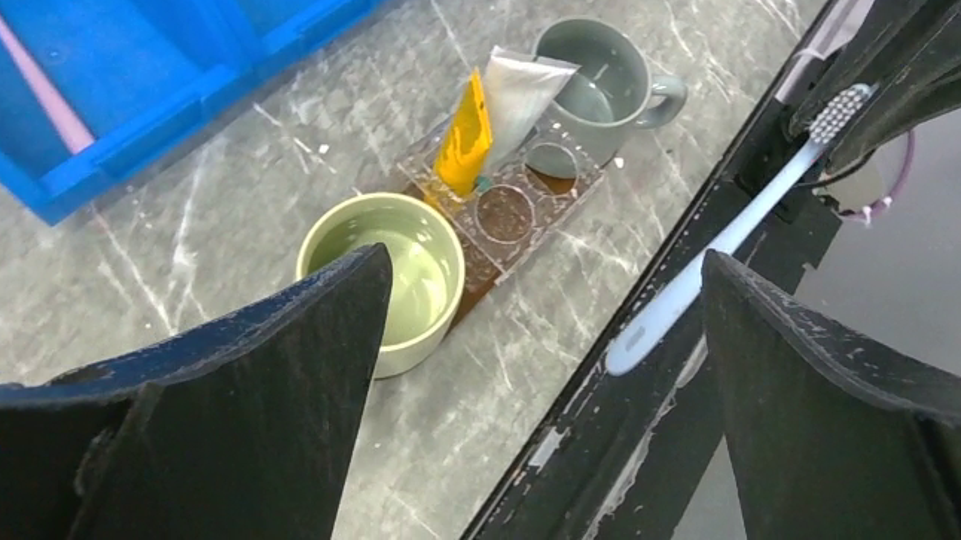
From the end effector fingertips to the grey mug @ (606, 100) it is 16 in.
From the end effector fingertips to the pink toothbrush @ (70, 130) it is 17 in.
